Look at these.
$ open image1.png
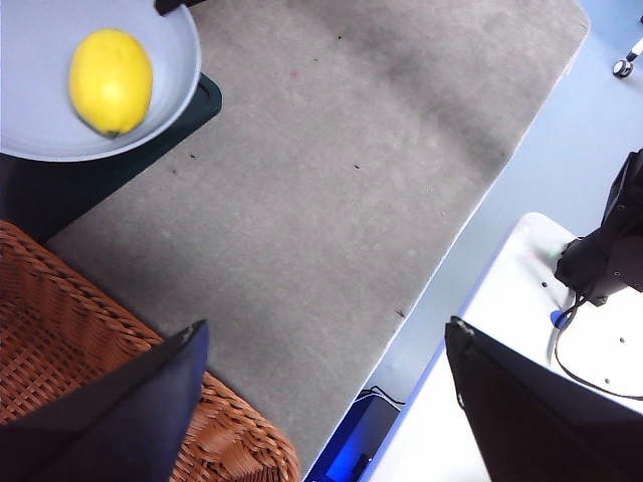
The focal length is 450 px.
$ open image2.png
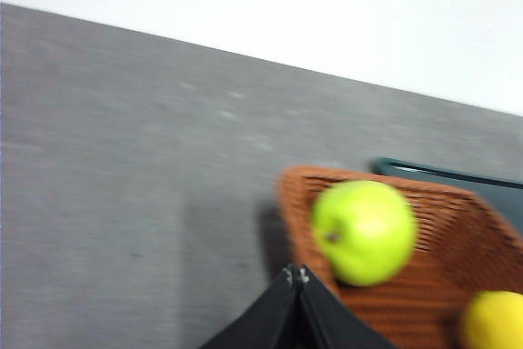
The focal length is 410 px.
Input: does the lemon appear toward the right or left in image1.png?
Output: left
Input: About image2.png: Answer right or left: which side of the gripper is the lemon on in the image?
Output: right
